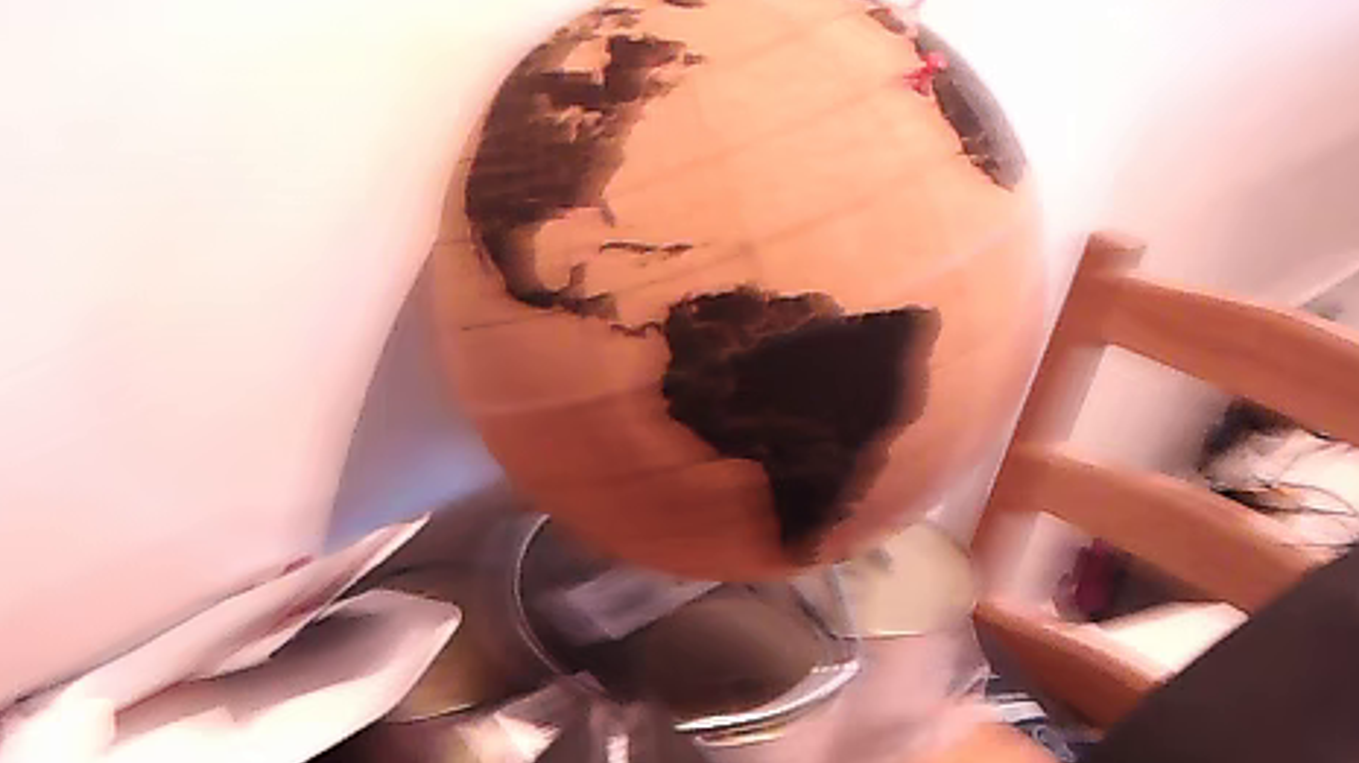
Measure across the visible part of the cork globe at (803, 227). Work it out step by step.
Physical span ~ 22.5 cm
Endpoints: (487, 444), (991, 99)
Apparent span = sqrt((991 - 487)**2 + (444 - 99)**2) = 611 px
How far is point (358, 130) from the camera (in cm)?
54.4
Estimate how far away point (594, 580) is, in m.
0.67
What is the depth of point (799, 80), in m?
0.44
